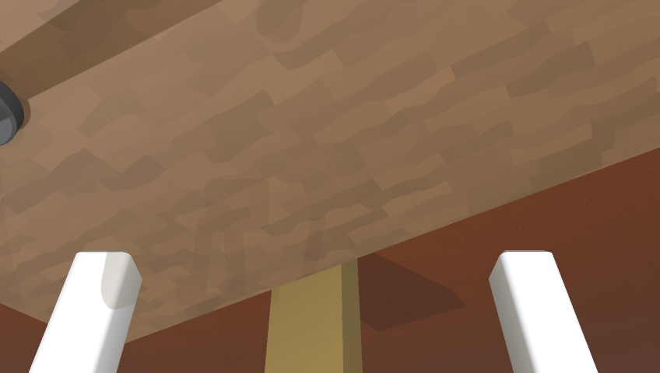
straight-line distance the point at (296, 364) to the point at (416, 259) (cm) = 58.0
nearer to lens (the point at (296, 364) / the point at (50, 226)) = point at (50, 226)
lens-to-point at (416, 259) distance (cm) = 179.8
the point at (626, 346) z distance from camera (cm) = 233.4
depth reading for the point at (113, 136) (cm) = 50.8
estimated depth of the point at (651, 124) (cm) = 49.7
